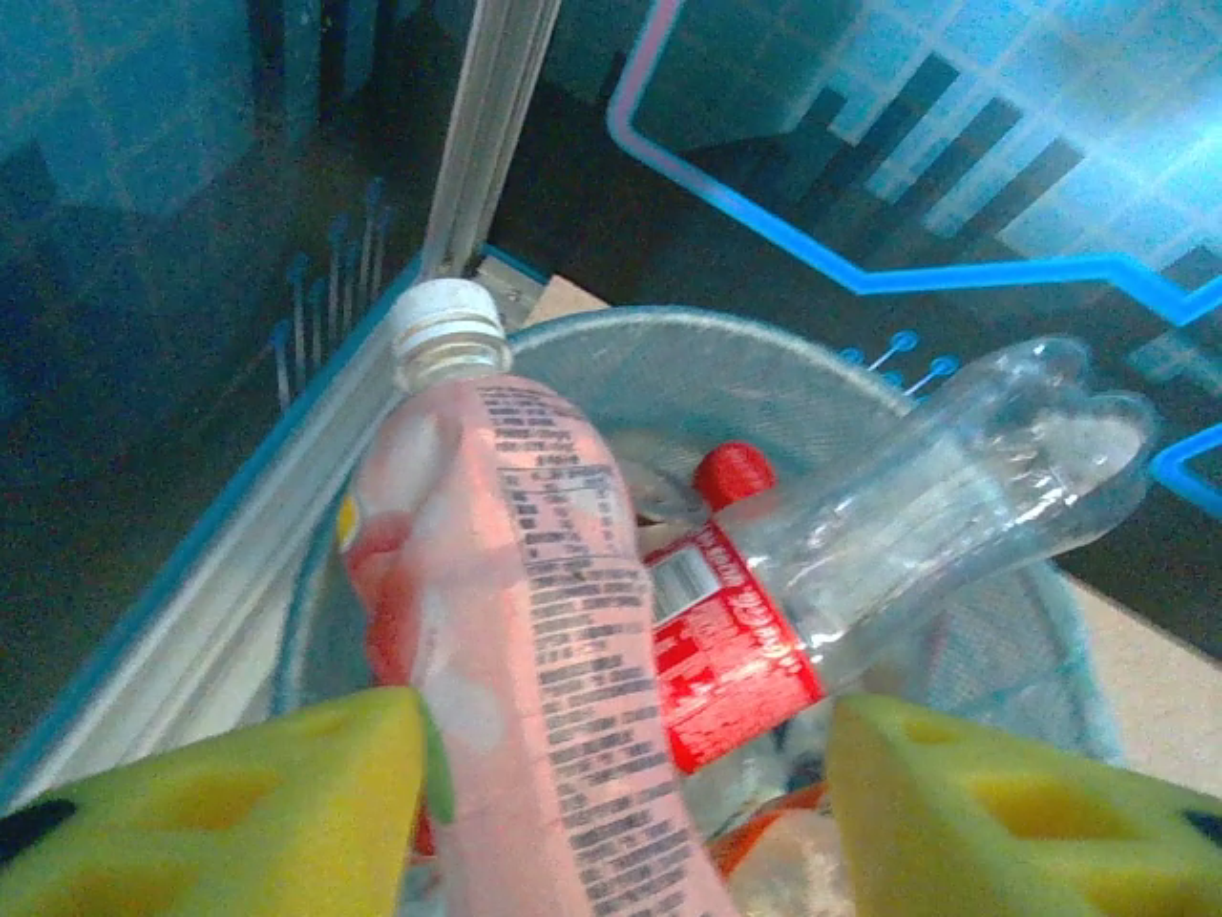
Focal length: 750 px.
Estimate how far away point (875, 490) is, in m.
0.211
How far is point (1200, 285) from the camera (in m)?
0.442
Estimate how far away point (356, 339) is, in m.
0.562
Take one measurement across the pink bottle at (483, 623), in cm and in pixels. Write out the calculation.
Real span ~ 6.1 cm
Endpoints: (370, 653), (648, 582)
Apparent span = sqrt((648 - 370)**2 + (653 - 582)**2) = 287 px
